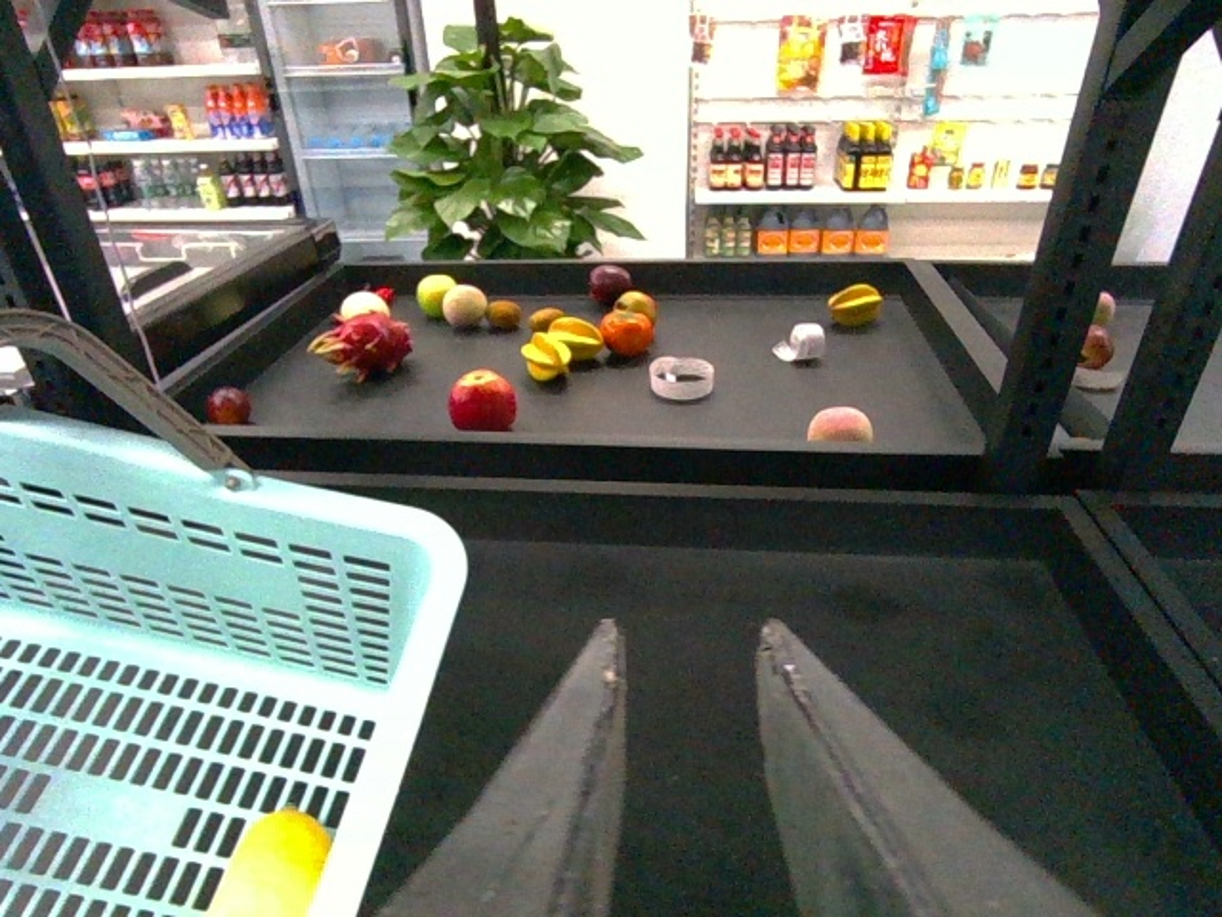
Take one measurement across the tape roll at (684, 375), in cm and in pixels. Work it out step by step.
Actual size ≈ 9.6 cm
Edges: (650, 379), (713, 379)
Apparent size = 713 - 650 = 63 px
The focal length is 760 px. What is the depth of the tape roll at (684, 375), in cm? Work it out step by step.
Distance from the camera = focal length · actual size / apparent size = 760 · 9.6 / 63 = 115.8 cm
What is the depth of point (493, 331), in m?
1.400
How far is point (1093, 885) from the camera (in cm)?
52.0
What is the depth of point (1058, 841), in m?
0.547
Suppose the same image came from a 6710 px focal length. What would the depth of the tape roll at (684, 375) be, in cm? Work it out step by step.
Distance from the camera = focal length · actual size / apparent size = 6710 · 9.6 / 63 = 1022.5 cm
